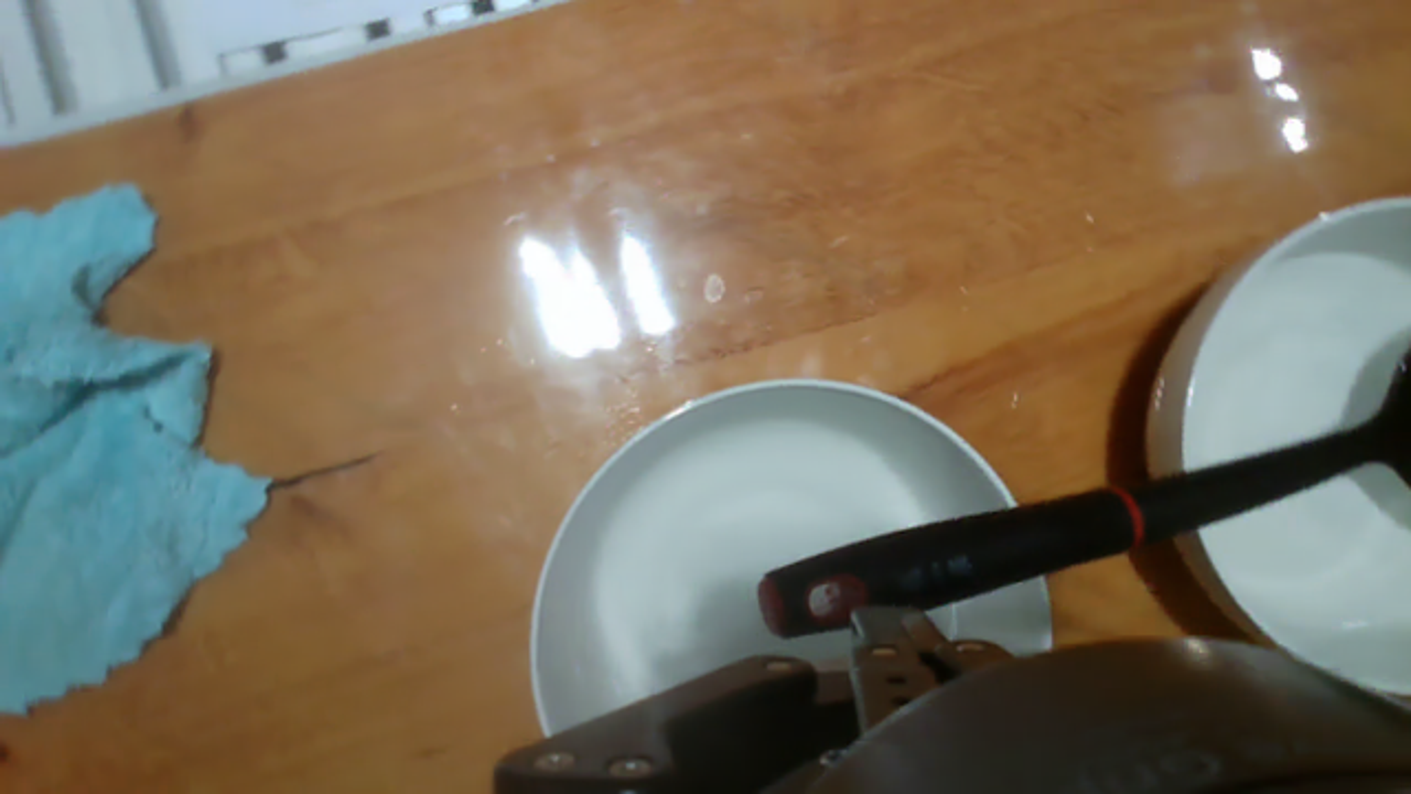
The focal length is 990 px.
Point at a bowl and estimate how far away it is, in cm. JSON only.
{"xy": [790, 466], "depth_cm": 41.3}
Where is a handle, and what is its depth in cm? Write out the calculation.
Pixel: (949, 561)
Edge pixels: (1063, 499), (1079, 564)
Apparent span = √((1079 - 1063)² + (564 - 499)²) = 67 px
True span ≈ 2.1 cm
Distance from the camera = focal length · true span / apparent span = 990 · 2.1 / 67 = 31.0 cm
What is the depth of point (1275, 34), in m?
0.450
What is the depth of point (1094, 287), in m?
0.443
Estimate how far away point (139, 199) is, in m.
0.417
